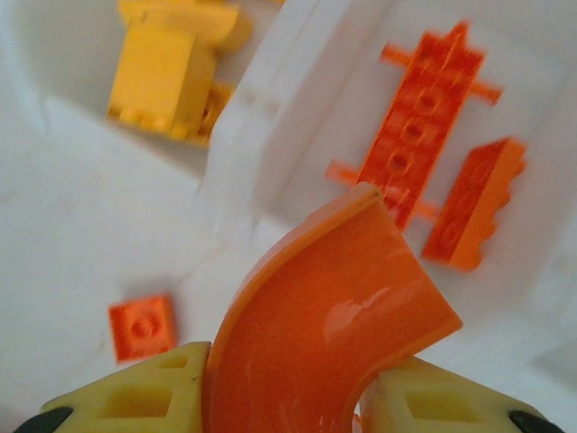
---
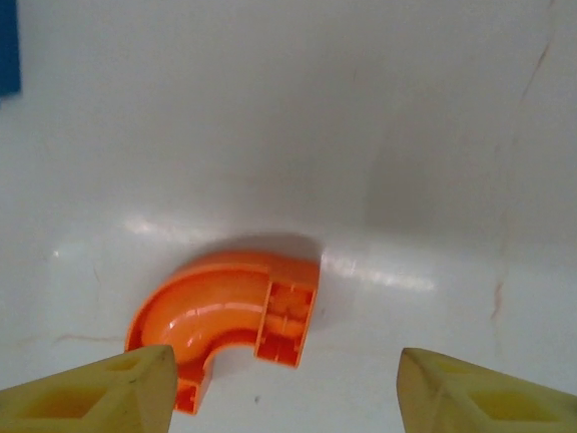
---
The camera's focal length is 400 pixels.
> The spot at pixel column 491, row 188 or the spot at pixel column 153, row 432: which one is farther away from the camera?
spot at pixel column 491, row 188
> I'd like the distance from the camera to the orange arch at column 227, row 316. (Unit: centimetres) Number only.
13.3
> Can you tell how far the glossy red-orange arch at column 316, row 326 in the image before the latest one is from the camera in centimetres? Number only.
7.5
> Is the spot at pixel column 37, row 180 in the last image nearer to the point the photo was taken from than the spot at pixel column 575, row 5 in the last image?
no
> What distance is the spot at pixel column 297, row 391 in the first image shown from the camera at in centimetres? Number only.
7.6
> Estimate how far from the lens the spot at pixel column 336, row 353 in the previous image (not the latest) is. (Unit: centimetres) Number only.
7.5
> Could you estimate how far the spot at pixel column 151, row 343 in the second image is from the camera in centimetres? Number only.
14.3
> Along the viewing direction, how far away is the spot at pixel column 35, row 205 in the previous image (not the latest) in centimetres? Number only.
23.2
